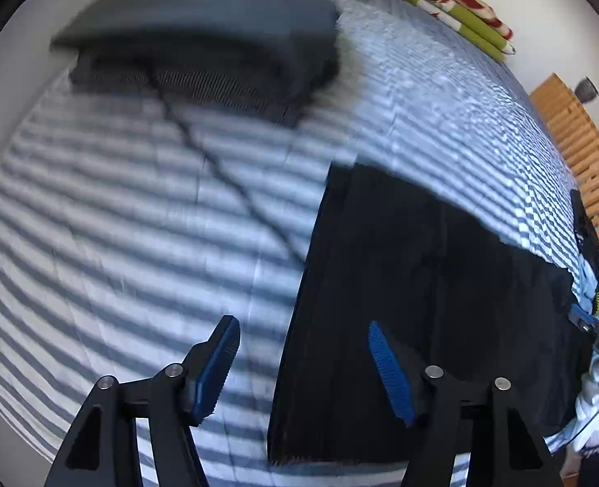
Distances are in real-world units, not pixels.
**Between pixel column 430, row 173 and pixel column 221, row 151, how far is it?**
22.3 cm

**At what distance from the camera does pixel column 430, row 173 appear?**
25.5 cm

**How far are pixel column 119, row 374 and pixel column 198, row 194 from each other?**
15.7 cm

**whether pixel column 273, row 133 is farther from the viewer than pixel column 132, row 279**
Yes

